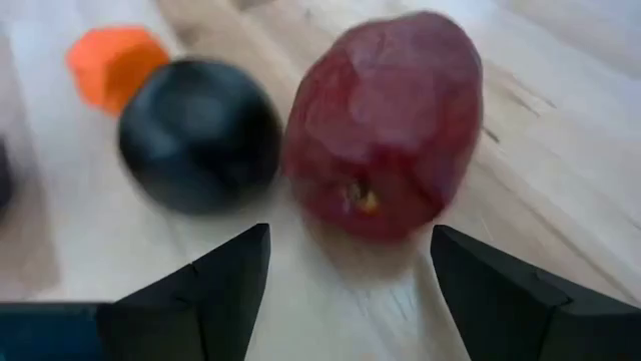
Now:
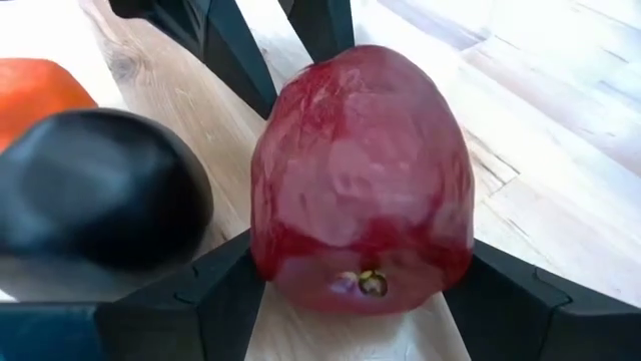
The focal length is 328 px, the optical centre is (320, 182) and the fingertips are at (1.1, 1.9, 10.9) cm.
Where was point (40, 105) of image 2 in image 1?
[138, 65]
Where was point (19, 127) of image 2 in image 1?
[125, 83]
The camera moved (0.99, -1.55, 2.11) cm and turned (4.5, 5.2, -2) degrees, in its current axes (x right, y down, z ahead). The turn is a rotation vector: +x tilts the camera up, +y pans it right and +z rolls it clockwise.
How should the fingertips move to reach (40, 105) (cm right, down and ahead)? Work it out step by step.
In image 1: (138, 65)
Lens distortion: small
Without the rotation = (138, 65) rotated by (-4.5, -5.2, 2) degrees = (106, 81)
Parallax in x = 106 - 40 = 66 px
Pixels from centre = 106 - 320 = -214 px
Depth = (focal length * move right - pixels from centre * move ahead) / parallax = (328 * 0.99 - (-214) * 2.11) / 66 = (324.72 - (-451.54)) / 66 = 776.26 / 66 = 11.8 cm
Right of the camera = (x - centre x) * depth / focal length = (40 - 320) * 11.8 / 328 = -10.1 cm
Down from the camera = (y - centre y) * depth / focal length = (105 - 182) * 11.8 / 328 = -2.8 cm
From the fingertips = (right, down, depth) - fingertips = (-10.1, -2.8, 11.8) - (1.1, 1.9, 10.9) = (-11.2, -4.7, 0.9) cm
Would closing now pinch that exact spot? no
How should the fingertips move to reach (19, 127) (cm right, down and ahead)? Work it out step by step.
In image 1: (125, 83)
Lens distortion: small
Without the rotation = (125, 83) rotated by (-4.5, -5.2, 2) degrees = (91, 98)
Parallax in x = 91 - 19 = 72 px
Pixels from centre = 91 - 320 = -229 px
Depth = (focal length * move right - pixels from centre * move ahead) / parallax = (328 * 0.99 - (-229) * 2.11) / 72 = (324.72 - (-483.19)) / 72 = 807.91 / 72 = 11.2 cm
Right of the camera = (x - centre x) * depth / focal length = (19 - 320) * 11.2 / 328 = -10.3 cm
Down from the camera = (y - centre y) * depth / focal length = (127 - 182) * 11.2 / 328 = -1.9 cm
From the fingertips = (right, down, depth) - fingertips = (-10.3, -1.9, 11.2) - (1.1, 1.9, 10.9) = (-11.4, -3.8, 0.3) cm
Would closing now pinch that exact spot? no
